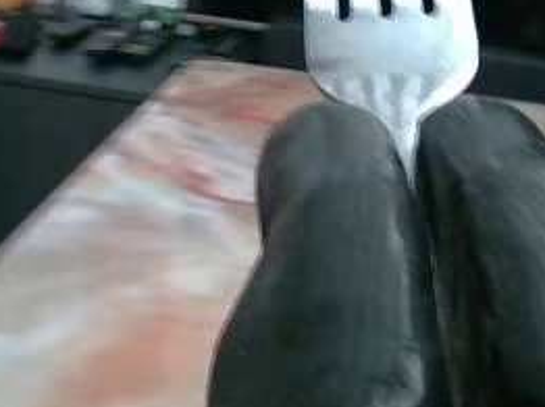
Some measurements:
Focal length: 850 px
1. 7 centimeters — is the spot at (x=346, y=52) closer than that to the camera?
no
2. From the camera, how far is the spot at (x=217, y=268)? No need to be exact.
42 centimeters
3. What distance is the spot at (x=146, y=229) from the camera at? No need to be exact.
45 centimeters
